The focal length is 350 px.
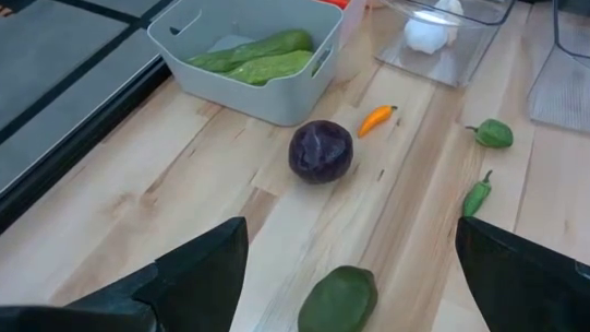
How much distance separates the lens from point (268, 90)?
367mm

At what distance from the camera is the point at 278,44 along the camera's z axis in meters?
0.44

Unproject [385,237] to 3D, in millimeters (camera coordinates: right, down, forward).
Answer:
(86, 68, 329)

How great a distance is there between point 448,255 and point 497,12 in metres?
0.41

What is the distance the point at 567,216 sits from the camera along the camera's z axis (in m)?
0.32

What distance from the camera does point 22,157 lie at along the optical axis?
1550 millimetres

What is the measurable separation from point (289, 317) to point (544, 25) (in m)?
0.53

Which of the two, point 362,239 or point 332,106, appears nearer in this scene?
point 362,239

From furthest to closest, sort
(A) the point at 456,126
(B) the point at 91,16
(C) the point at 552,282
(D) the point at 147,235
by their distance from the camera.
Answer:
(B) the point at 91,16, (A) the point at 456,126, (D) the point at 147,235, (C) the point at 552,282

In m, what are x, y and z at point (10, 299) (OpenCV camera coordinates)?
(-0.251, 0.119, 0.326)

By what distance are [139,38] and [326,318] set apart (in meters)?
2.08

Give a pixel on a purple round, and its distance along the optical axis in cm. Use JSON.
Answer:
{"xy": [321, 152], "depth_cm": 33.0}

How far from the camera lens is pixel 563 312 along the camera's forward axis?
61 millimetres

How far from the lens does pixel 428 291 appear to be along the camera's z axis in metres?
0.30

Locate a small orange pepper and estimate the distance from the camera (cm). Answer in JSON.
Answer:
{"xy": [376, 118], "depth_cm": 40.1}

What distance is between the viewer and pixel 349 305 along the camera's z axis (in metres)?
0.26

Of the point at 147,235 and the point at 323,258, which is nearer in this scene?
the point at 323,258

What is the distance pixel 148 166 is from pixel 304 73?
0.20 meters

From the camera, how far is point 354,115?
1.380 ft
